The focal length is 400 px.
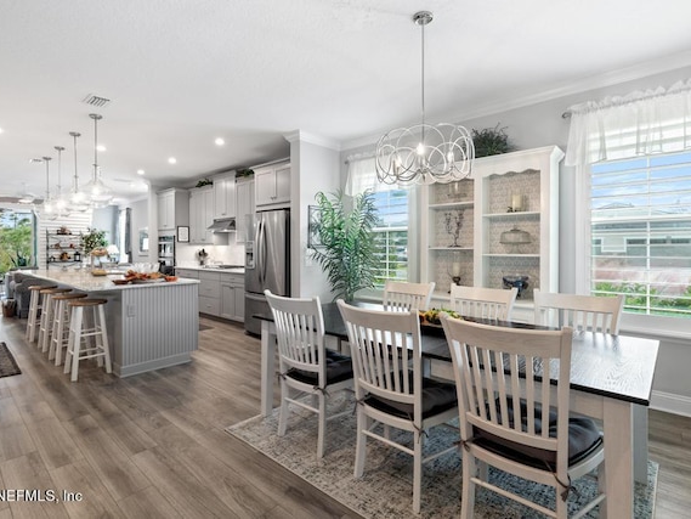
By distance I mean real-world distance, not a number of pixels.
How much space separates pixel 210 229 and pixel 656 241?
6.30m

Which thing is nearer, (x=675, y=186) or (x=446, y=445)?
(x=446, y=445)

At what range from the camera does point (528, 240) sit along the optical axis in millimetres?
3746

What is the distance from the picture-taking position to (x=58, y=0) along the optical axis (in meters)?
2.21

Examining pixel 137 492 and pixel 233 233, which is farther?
pixel 233 233

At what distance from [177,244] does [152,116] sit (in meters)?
4.14

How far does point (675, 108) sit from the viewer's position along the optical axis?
9.86 ft

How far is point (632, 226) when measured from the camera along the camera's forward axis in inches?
132

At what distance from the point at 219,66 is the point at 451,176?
1.99 metres

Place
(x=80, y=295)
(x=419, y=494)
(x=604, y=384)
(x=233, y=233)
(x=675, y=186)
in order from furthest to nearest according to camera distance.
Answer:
(x=233, y=233) > (x=80, y=295) > (x=675, y=186) > (x=419, y=494) > (x=604, y=384)

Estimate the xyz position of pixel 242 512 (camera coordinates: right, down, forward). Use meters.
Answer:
(-0.50, 1.22, 1.90)

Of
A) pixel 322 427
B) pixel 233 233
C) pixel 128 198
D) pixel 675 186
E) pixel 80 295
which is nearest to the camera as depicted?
pixel 322 427

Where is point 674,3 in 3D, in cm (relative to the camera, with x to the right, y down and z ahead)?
(192, -150, 239)

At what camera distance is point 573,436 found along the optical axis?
66.3 inches

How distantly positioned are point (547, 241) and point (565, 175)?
65cm

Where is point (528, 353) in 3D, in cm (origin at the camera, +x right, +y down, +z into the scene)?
(65, 33, 145)

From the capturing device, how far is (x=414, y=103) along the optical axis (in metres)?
3.99

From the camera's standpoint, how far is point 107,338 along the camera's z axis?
3980 millimetres

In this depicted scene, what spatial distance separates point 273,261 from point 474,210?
2.57m

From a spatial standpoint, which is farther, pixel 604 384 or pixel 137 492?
pixel 137 492

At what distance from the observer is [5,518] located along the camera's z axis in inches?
71.3

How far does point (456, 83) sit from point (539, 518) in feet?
10.4

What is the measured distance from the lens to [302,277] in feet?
16.0
